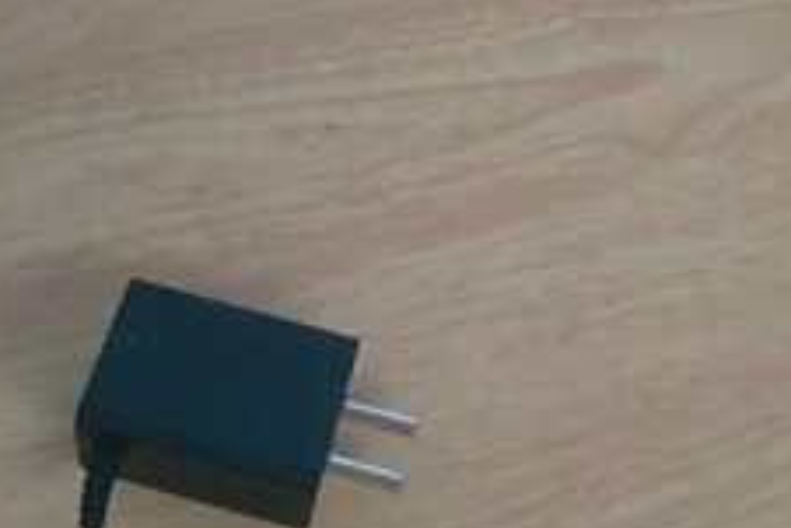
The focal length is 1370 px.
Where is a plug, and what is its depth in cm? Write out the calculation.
Position in the image: (218, 403)
Edge pixels: (77, 406), (354, 401)
Apparent size = √((354 − 77)² + (406 − 401)²) = 277 px
Real size ≈ 5.2 cm
Distance from the camera = focal length × real size / apparent size = 1370 × 5.2 / 277 = 25.7 cm
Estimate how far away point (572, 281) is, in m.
0.313
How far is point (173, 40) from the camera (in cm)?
32.6
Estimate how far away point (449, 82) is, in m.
0.331
